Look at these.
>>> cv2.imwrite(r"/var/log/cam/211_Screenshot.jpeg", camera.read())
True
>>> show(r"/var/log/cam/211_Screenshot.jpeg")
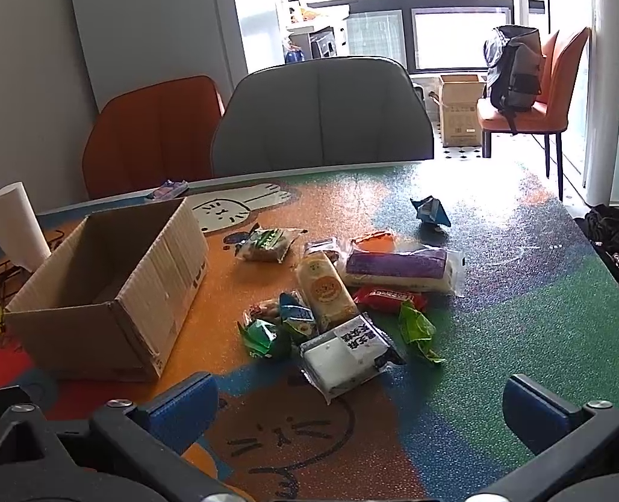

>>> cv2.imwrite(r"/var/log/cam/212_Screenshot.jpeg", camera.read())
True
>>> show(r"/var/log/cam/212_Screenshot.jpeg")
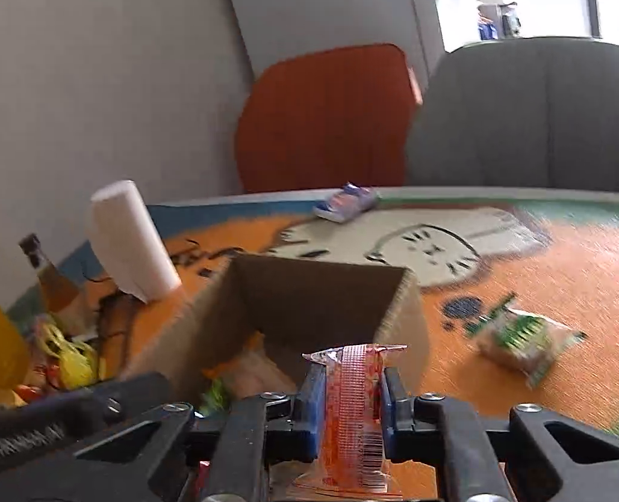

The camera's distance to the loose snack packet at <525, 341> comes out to 29.1 centimetres.
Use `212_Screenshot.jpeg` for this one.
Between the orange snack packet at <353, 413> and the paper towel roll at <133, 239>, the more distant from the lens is the paper towel roll.
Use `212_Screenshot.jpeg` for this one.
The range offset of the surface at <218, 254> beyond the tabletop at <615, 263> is 22.2 centimetres.
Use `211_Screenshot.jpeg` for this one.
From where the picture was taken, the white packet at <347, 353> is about 35.2 centimetres away.
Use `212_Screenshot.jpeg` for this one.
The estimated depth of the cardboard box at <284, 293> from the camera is 34.3 centimetres.
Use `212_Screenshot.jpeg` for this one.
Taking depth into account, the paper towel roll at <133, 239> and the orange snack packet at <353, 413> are 41.9 centimetres apart.
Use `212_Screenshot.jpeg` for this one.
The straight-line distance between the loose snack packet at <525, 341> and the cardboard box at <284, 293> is 18.3 centimetres.
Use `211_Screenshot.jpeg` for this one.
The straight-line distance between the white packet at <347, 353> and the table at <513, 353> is 14.2 centimetres.
